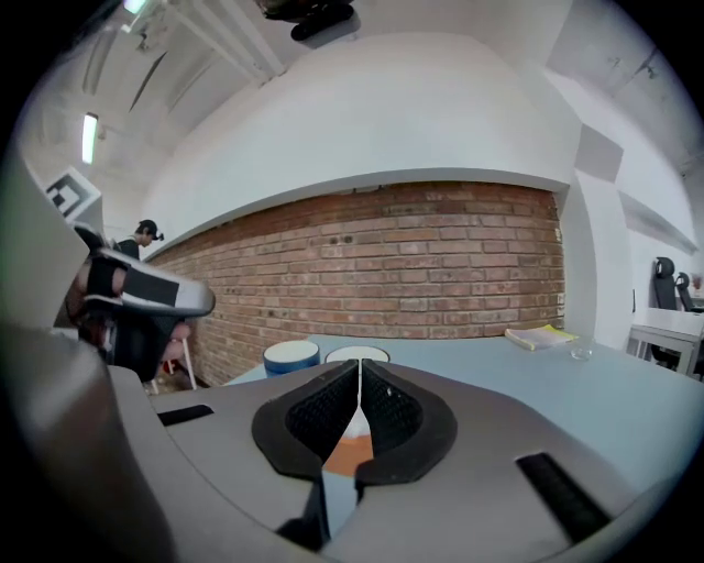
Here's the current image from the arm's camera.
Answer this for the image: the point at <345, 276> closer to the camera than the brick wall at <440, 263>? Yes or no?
No.
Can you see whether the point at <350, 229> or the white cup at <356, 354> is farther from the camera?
The point at <350, 229>.
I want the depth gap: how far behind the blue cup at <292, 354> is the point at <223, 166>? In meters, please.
Around 0.605 m.
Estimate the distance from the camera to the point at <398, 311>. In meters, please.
Around 0.670 m.
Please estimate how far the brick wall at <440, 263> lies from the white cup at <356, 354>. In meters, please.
Around 0.564 m.
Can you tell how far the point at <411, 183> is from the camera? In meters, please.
Around 0.654 m.
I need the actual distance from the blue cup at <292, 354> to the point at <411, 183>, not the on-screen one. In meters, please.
Around 0.766 m.
